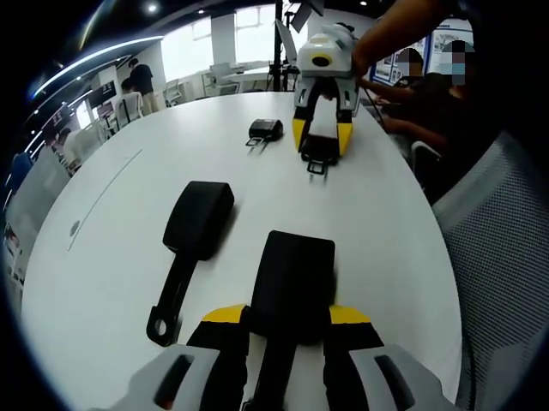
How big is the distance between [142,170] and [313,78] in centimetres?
33.2

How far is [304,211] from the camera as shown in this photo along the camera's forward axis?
0.18 meters

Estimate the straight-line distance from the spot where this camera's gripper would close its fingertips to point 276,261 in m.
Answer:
0.03

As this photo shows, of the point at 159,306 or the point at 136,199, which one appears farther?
the point at 136,199

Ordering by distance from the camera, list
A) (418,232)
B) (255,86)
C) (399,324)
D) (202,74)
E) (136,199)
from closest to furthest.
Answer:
(399,324) → (418,232) → (136,199) → (255,86) → (202,74)

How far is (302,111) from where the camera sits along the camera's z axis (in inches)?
9.16

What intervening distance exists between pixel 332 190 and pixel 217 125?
304 millimetres

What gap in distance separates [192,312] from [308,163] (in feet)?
0.70

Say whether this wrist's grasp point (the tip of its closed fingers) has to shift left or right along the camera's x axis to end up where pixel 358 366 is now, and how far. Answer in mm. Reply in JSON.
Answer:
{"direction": "right", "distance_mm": 23}

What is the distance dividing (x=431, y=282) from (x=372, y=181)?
144 mm

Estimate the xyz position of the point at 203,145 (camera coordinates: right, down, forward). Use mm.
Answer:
(-143, -131, 282)

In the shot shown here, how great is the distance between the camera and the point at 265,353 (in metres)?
0.10

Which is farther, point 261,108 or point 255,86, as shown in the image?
point 255,86

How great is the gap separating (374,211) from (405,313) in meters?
0.11

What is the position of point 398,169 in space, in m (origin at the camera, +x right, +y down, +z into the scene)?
(0.179, -0.079, 0.236)

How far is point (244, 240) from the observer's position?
16.0 cm

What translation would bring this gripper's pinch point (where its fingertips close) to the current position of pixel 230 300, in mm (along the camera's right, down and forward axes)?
(-45, 3, 10)

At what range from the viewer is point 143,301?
0.383ft

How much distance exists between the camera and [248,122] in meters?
0.34

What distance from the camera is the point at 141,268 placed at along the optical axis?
0.14 m

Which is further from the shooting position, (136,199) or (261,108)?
(261,108)

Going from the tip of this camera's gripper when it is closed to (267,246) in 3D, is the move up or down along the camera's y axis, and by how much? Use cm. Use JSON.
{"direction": "up", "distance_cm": 4.1}

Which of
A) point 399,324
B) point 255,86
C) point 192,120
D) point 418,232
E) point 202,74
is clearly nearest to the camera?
point 399,324

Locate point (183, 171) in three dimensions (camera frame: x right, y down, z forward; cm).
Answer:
(-15.0, -7.2, 23.4)

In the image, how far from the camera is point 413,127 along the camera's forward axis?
578mm

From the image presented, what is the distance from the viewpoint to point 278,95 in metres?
0.52

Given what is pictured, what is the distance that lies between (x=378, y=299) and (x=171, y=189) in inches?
10.43
